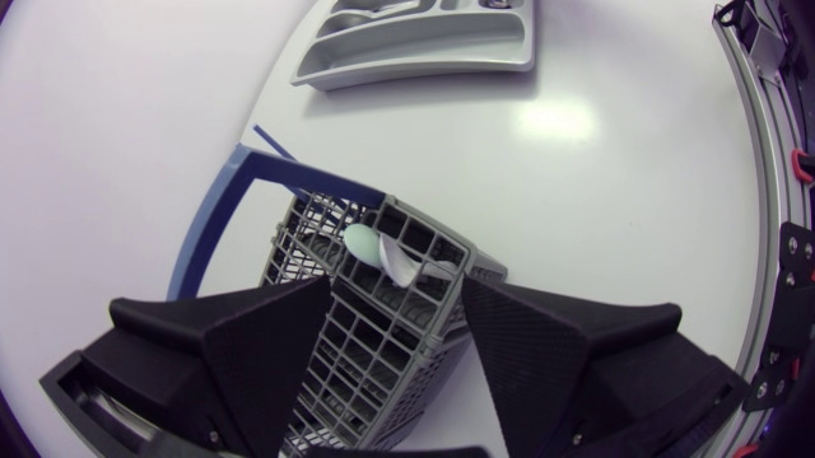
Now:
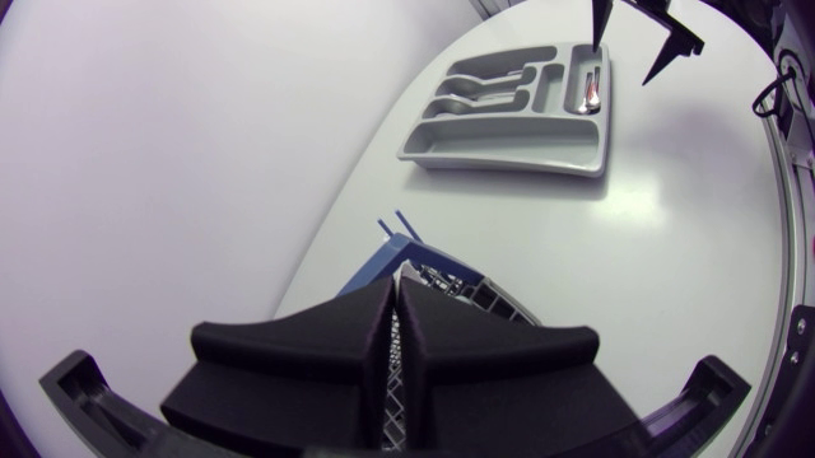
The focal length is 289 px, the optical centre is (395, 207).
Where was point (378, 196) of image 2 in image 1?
[276, 130]
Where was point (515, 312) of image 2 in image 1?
[435, 236]
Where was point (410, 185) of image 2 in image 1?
[310, 112]
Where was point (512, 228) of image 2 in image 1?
[427, 139]
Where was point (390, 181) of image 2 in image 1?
[288, 112]
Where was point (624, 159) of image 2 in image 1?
[557, 56]
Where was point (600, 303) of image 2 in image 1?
[549, 218]
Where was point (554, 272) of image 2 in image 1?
[485, 185]
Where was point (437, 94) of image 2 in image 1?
[333, 12]
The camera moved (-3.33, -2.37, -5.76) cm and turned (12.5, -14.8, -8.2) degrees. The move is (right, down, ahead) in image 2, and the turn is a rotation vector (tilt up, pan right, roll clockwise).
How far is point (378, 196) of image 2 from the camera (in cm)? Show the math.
In image 1: (276, 130)
Lens distortion: too large to triangulate
Depth by eye ≈ 60.9 cm
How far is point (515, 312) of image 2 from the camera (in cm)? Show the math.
In image 1: (435, 236)
Lens distortion: too large to triangulate
Depth by eye ≈ 18.7 cm
